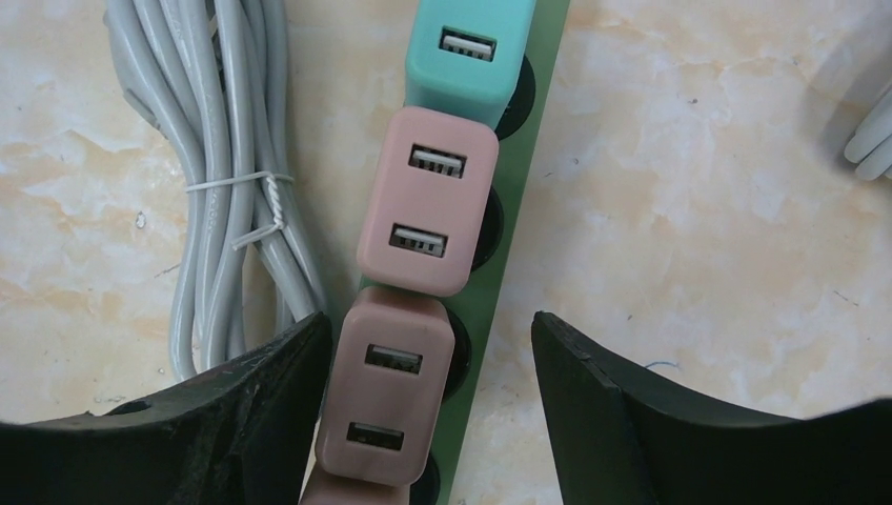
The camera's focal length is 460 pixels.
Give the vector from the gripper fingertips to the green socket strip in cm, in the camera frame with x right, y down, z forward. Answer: (1.2, -0.5, -0.1)
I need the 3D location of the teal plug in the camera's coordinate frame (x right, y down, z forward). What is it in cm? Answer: (0.5, -4.9, 10.0)
